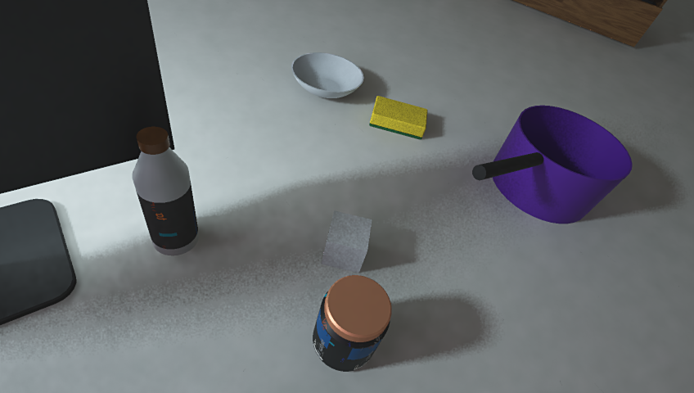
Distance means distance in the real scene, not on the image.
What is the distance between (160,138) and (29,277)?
0.786ft

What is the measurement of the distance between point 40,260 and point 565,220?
0.790 metres

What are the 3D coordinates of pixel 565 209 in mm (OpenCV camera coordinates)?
(374, 22, 667)

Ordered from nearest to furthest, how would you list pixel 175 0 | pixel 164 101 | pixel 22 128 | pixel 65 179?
pixel 22 128
pixel 164 101
pixel 65 179
pixel 175 0

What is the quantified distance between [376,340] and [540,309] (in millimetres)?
297

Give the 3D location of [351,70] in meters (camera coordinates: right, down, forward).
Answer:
(0.010, -0.280, 0.868)

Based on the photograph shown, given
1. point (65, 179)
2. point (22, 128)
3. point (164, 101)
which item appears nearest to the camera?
point (22, 128)

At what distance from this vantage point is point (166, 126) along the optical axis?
46.5 centimetres

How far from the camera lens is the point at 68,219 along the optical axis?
0.525 m

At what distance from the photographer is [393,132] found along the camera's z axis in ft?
2.585

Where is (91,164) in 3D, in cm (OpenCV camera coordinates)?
(-29.1, -3.7, 44.3)

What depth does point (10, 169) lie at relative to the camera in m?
0.395

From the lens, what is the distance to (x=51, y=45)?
1.124 feet

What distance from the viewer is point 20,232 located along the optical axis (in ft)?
1.604

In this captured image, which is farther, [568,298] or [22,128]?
[568,298]

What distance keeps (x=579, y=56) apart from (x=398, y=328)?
46.32 inches

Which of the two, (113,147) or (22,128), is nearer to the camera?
(22,128)

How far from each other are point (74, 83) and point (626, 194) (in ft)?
3.079

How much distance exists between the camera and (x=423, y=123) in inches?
30.60

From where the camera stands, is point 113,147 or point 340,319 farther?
point 113,147

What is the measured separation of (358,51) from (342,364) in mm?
793

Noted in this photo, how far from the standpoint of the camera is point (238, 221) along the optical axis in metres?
0.573

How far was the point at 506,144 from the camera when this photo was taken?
0.717 meters
